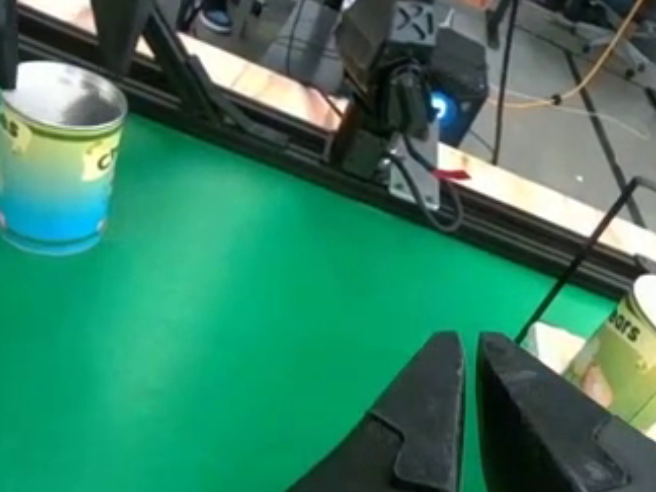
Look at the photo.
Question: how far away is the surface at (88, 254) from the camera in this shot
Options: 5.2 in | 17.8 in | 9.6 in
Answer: 17.8 in

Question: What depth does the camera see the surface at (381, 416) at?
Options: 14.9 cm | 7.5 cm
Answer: 7.5 cm

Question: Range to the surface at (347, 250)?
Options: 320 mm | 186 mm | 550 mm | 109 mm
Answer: 550 mm

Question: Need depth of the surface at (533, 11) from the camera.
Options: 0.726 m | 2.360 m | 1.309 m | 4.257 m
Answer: 4.257 m

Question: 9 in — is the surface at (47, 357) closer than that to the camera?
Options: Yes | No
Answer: No

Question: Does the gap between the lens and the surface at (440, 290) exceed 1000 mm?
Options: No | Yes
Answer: No

